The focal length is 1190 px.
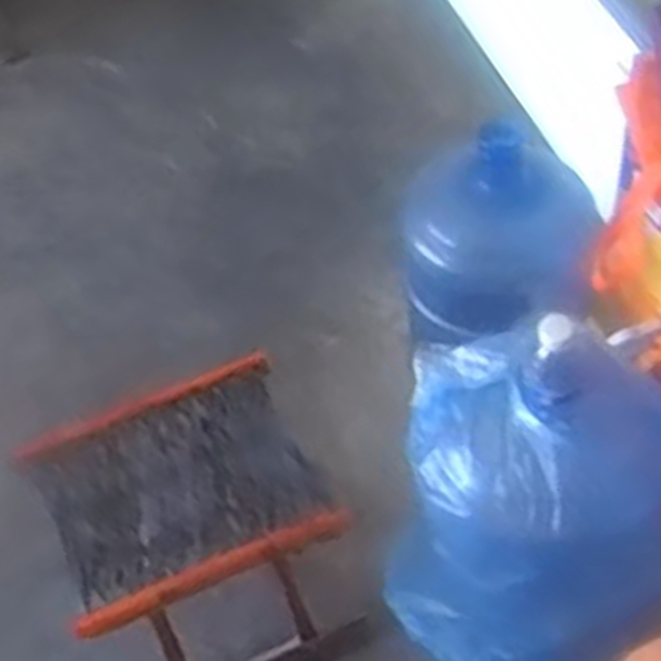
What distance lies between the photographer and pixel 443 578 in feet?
4.602

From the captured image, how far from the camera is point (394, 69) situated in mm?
2189

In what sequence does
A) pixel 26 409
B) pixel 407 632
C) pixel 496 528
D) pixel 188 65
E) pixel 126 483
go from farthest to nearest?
1. pixel 188 65
2. pixel 26 409
3. pixel 407 632
4. pixel 126 483
5. pixel 496 528

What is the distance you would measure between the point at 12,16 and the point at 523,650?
158.9cm

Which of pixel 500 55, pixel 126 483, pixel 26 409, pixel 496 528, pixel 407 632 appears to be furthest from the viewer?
pixel 500 55

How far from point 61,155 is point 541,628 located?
123.8 cm

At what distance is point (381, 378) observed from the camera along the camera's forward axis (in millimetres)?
1706

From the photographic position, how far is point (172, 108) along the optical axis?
2.172 metres

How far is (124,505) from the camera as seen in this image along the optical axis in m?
1.318

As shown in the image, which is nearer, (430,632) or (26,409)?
(430,632)

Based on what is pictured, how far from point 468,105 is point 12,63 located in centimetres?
88.4

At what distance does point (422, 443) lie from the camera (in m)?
1.226

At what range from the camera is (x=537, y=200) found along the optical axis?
1.450 metres

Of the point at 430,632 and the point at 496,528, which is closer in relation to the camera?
the point at 496,528

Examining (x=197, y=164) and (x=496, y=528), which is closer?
(x=496, y=528)

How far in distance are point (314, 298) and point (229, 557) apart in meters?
0.595

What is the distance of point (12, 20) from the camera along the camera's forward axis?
2292 mm

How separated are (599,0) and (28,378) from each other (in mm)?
988

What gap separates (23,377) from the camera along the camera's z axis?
5.656ft

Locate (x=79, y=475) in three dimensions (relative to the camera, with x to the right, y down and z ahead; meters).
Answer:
(-0.278, 0.160, 1.321)

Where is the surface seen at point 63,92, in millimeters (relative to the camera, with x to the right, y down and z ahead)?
(-511, -456, 2246)

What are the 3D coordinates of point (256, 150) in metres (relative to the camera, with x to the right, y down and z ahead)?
(-0.129, -0.315, 2.058)

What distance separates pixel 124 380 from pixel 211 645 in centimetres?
43.3
